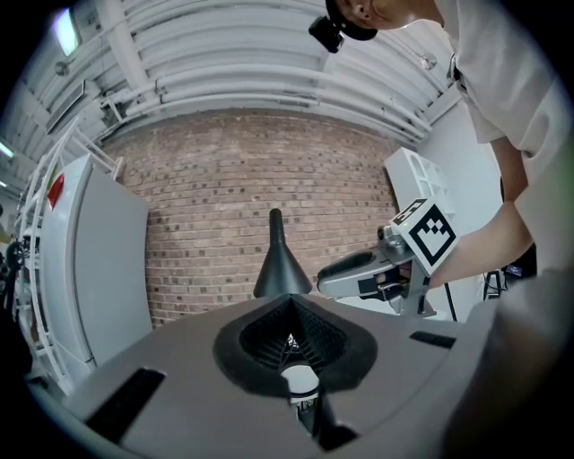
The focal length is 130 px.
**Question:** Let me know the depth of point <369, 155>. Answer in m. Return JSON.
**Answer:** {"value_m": 1.253}

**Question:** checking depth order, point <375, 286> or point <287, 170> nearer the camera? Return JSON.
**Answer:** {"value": "point <375, 286>"}

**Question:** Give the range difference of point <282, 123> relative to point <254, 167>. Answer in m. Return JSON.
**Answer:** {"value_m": 0.157}

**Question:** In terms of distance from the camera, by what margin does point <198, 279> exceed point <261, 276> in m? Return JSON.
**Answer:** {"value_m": 0.422}

